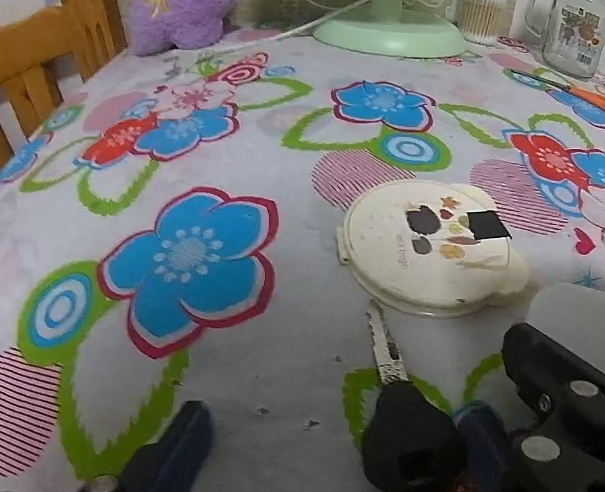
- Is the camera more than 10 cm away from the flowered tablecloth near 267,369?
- yes
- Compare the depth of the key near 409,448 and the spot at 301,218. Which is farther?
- the spot at 301,218
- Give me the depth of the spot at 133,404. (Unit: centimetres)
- 12.0 cm
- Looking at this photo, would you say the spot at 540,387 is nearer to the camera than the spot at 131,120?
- yes
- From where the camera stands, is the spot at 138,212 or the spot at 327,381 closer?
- the spot at 327,381
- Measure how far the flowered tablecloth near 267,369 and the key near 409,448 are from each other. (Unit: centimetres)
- 5.5 cm
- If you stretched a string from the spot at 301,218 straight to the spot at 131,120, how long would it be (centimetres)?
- 18.8 cm
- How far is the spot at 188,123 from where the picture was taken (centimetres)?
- 25.8 cm
